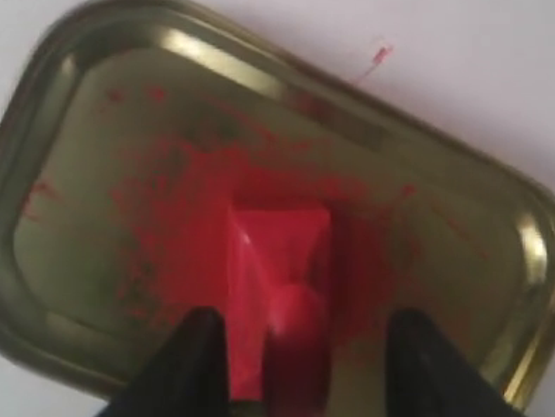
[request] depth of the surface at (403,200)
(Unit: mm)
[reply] 162 millimeters
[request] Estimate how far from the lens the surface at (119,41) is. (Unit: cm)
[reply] 15.3 centimeters
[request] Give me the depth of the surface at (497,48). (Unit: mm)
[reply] 165 millimeters
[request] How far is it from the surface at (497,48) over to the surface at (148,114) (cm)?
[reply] 8.4 centimeters
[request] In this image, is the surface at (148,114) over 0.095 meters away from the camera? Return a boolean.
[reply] True
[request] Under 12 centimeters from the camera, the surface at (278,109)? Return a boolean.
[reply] False
